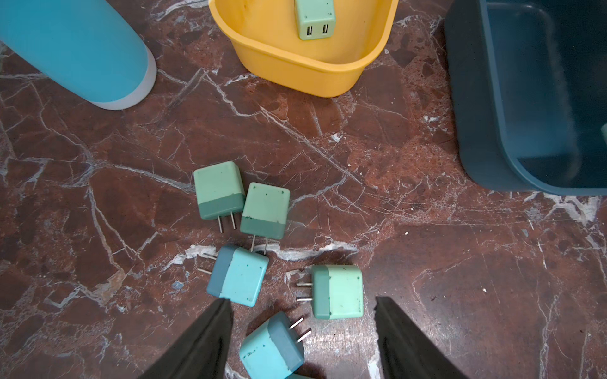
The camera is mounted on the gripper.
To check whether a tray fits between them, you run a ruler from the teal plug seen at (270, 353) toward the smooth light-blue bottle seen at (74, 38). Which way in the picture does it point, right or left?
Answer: Left
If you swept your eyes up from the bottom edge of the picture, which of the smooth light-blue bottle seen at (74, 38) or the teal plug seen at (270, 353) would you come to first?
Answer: The teal plug
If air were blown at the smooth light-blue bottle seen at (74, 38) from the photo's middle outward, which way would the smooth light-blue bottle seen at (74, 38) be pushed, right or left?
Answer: Left
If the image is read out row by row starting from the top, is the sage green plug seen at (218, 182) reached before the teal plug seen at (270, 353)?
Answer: Yes
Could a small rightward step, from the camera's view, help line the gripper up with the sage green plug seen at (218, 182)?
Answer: No
